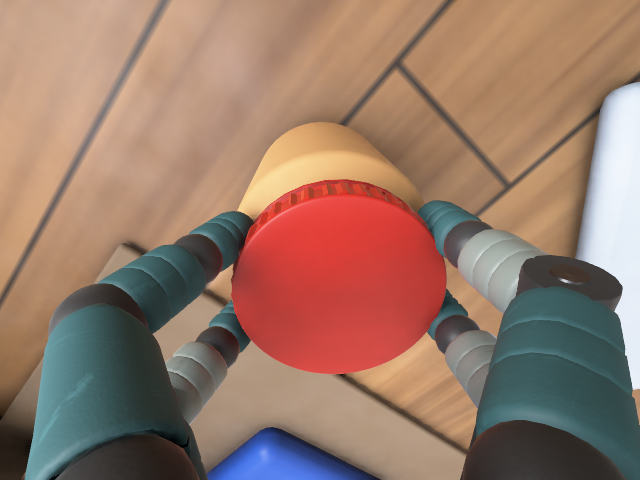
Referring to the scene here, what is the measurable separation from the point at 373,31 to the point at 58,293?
33.4cm

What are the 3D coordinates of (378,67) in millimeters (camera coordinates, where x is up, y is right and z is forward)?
(114, 39, 216)

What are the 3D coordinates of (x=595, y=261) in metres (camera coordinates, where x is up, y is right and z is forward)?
(-0.017, 0.218, 0.260)

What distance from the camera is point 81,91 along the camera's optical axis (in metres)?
0.22

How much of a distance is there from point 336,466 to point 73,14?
47.5cm

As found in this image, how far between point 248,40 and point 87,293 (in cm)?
19.4

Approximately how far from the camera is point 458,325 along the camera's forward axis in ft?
0.37

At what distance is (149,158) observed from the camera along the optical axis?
0.24m

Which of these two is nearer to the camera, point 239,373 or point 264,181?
point 264,181

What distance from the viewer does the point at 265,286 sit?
4.31 inches

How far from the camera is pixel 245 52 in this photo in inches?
8.30

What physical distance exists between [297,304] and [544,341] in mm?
75

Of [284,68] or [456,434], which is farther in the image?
[456,434]

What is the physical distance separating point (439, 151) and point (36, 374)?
1.406 ft

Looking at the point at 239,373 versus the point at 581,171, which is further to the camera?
the point at 239,373

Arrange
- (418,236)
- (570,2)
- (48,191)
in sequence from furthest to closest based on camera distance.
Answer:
(48,191) > (570,2) > (418,236)

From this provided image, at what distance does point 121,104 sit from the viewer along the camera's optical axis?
22.4 centimetres

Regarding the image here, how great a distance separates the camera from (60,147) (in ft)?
0.77

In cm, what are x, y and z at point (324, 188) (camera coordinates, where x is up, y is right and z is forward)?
(1.6, 0.1, 10.4)

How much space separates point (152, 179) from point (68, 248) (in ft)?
0.33

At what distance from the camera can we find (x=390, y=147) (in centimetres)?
24.0

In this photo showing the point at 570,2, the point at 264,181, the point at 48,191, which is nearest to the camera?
the point at 264,181

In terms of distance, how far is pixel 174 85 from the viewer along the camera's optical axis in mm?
219
